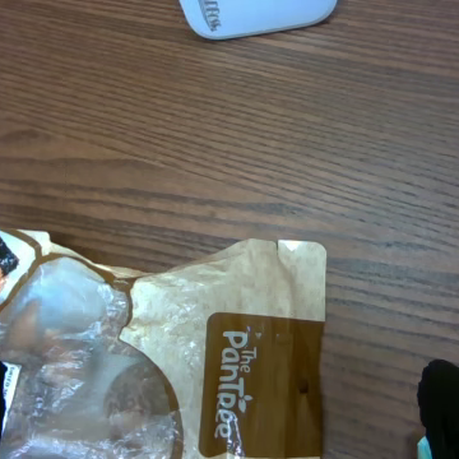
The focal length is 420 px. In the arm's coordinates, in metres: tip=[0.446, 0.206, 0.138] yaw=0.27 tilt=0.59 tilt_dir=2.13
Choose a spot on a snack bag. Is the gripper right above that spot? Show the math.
Snack bag: at (204, 393)
Going straight down, the gripper lands at: (267, 327)
Gap right in the picture ≈ -0.030 m
Gap up in the picture ≈ -0.030 m
Picture right, in the arm's axes = (cos(yaw), sin(yaw)) = (cos(0.27), sin(0.27)) = (0.964, 0.267)
Picture up, in the arm's axes = (-sin(yaw), cos(yaw)) = (-0.267, 0.964)
Move = gap right × picture right + gap up × picture up = -0.030 × (0.964, 0.267) + (-0.030) × (-0.267, 0.964) = (-0.021, -0.037) m
Target = tip + move = (0.446, 0.206) + (-0.021, -0.037) = (0.425, 0.169) m
Length of the move = √((-0.021)² + (-0.037)²) = 0.043 m
Lined up (within 0.02 m)? 0.043 ≥ 0.02, so no
